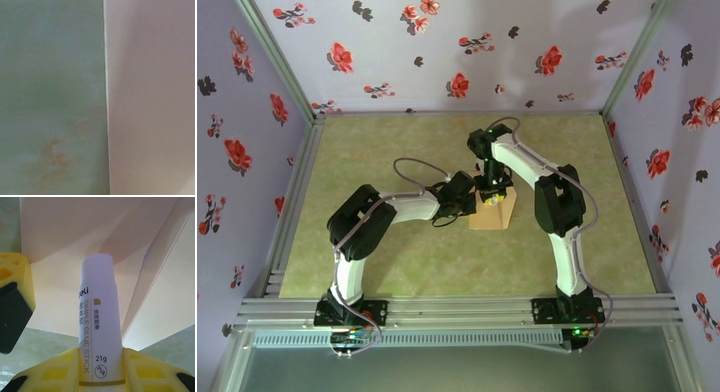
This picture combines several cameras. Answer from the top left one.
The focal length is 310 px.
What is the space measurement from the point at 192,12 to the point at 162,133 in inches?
1.60

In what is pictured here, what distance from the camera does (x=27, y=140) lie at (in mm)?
86

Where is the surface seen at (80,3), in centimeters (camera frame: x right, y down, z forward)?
(-0.5, -2.7, 9.2)

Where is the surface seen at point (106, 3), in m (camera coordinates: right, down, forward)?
(0.003, -0.028, 0.094)

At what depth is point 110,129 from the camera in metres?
0.092

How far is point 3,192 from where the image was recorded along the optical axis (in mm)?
83

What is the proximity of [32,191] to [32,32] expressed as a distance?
44 millimetres

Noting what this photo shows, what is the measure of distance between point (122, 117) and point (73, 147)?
0.055 ft

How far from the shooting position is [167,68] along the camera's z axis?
3.79 inches

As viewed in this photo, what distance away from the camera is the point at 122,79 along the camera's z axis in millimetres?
93

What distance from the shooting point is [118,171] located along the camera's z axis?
0.091 metres

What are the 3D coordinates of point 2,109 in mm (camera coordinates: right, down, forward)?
(-25, 3, 84)

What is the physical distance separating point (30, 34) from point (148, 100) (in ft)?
0.127

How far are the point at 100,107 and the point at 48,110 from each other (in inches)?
0.59

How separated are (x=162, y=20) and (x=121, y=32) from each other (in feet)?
0.047

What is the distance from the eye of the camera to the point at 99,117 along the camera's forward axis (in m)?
0.092

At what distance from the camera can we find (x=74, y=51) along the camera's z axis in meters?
0.091

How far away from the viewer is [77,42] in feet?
0.300
